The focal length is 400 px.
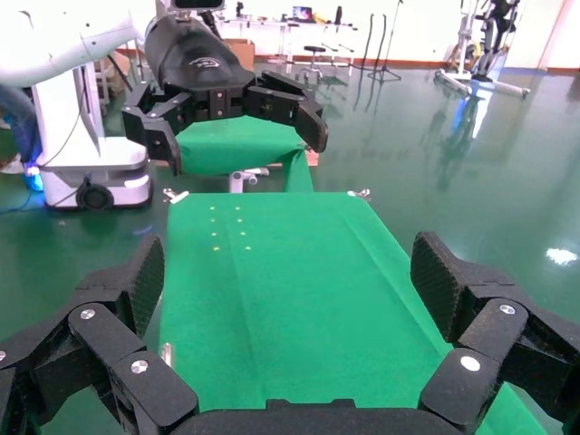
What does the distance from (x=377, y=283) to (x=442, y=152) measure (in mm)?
2465

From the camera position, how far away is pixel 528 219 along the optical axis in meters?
2.288

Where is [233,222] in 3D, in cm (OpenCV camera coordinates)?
(-14.7, 1.3, 101.0)

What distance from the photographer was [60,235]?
5.847 ft

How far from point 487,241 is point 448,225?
0.689 ft

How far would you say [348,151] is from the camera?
2982 millimetres

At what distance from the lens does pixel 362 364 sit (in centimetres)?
67.1

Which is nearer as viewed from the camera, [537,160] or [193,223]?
[193,223]

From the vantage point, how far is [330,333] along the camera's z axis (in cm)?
72.4

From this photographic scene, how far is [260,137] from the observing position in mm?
1539

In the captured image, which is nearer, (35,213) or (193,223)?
(193,223)

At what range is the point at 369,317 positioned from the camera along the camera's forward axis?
30.17 inches

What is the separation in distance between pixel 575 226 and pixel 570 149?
1.293 metres

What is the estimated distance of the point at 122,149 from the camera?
6.707ft

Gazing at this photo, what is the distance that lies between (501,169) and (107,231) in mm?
2593

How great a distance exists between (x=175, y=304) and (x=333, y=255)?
38.0 cm

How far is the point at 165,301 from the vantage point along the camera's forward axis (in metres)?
0.746

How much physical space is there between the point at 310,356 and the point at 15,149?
2.674 meters

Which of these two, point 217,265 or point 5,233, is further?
point 5,233

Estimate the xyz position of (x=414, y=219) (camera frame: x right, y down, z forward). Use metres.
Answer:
(0.688, 0.014, 2.247)

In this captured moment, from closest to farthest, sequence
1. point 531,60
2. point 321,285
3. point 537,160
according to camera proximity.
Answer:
1. point 321,285
2. point 537,160
3. point 531,60

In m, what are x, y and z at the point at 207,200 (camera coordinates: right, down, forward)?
(-0.234, -0.047, 1.101)

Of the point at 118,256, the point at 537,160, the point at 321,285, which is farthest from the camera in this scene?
the point at 537,160
